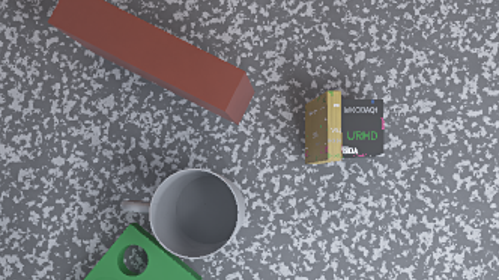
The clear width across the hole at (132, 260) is 3.5 centimeters.
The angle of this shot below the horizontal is 84°.
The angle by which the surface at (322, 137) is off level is 77°.
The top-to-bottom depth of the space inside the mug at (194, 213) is 11.5 centimeters.
